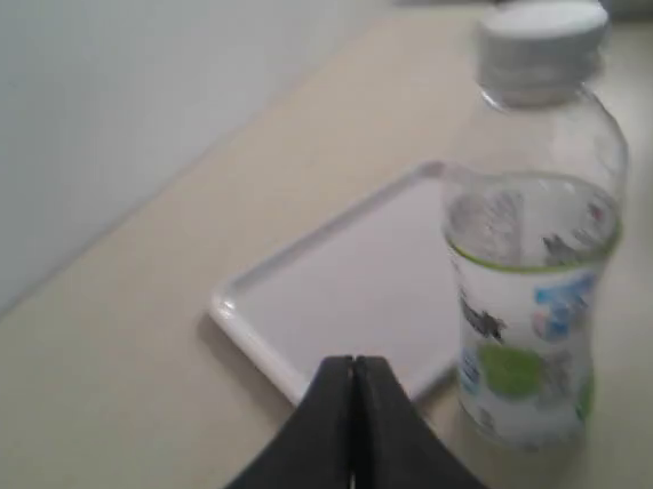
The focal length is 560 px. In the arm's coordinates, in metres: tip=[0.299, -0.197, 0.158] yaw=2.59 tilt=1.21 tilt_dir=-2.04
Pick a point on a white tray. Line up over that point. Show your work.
White tray: pixel (364, 286)
Where the gripper would land: below the picture
Error right in the picture ≈ -0.034 m
Error up in the picture ≈ 0.225 m
Picture right, in the arm's axes = (cos(yaw), sin(yaw)) = (cos(2.59), sin(2.59)) = (-0.852, 0.524)
Picture up, in the arm's axes = (-sin(yaw), cos(yaw)) = (-0.524, -0.852)
Move = error right × picture right + error up × picture up = -0.034 × (-0.852, 0.524) + 0.225 × (-0.524, -0.852) = (-0.089, -0.210) m
Goal = tip + move = (0.299, -0.197) + (-0.089, -0.210) = (0.210, -0.407) m
Length of the move = √((-0.089)² + (-0.210)²) = 0.228 m
Lined up before moving (within 0.02 m)? 0.228 ≥ 0.02, so no
